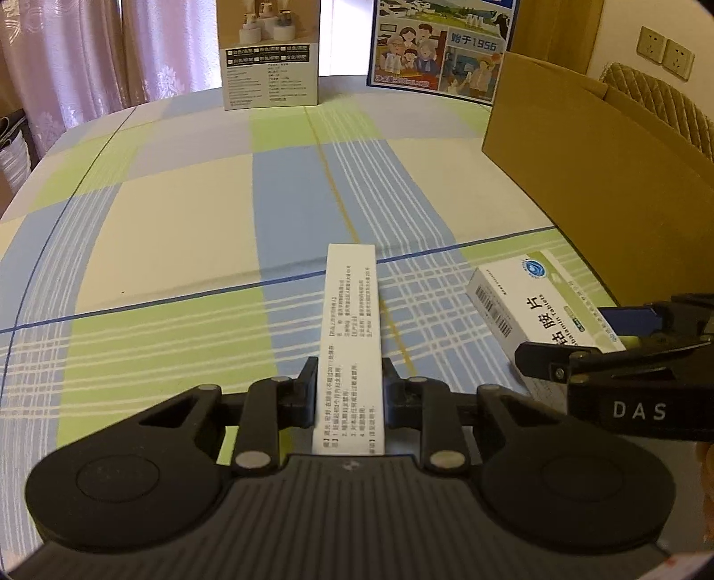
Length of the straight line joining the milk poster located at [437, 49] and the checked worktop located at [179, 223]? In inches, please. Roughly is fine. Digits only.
18
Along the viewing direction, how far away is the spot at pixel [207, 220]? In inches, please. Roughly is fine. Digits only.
10
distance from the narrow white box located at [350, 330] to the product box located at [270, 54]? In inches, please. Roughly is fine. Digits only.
15
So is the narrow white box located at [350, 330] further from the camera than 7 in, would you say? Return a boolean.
False
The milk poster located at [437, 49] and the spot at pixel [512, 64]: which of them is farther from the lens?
milk poster located at [437, 49]
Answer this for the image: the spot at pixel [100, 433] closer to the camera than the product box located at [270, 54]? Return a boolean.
True
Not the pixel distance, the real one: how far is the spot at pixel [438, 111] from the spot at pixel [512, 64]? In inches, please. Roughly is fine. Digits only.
7
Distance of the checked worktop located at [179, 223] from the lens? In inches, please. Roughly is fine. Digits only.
9
